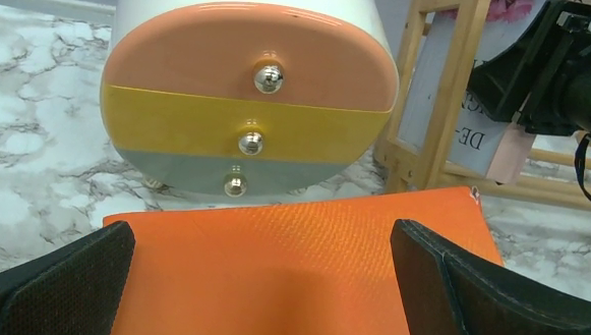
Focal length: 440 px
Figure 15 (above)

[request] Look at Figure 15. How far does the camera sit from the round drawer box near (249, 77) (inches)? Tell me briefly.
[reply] About 12.1 inches from the camera.
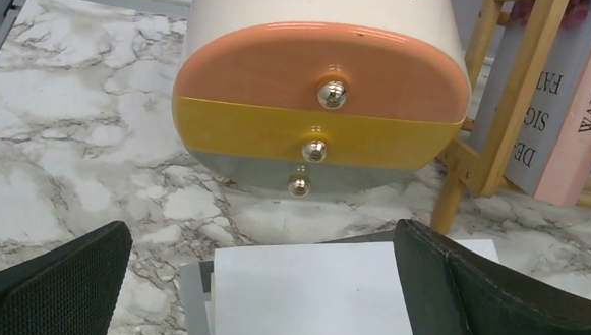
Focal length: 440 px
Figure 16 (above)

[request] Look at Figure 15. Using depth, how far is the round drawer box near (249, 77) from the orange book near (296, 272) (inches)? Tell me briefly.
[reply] 6.7 inches
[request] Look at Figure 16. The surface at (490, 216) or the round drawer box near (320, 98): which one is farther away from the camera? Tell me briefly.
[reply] Looks like the surface at (490, 216).
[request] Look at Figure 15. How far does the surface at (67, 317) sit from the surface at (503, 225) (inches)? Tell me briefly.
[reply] Straight line: 21.9 inches.
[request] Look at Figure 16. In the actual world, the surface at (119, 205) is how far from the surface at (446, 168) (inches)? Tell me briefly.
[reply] Best guess: 14.7 inches.
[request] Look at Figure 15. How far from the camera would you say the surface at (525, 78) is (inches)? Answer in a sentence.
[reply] It's 13.7 inches away.
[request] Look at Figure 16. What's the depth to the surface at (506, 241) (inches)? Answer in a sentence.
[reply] That's 19.7 inches.
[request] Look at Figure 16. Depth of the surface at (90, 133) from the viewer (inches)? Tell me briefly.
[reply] Depth: 19.0 inches.
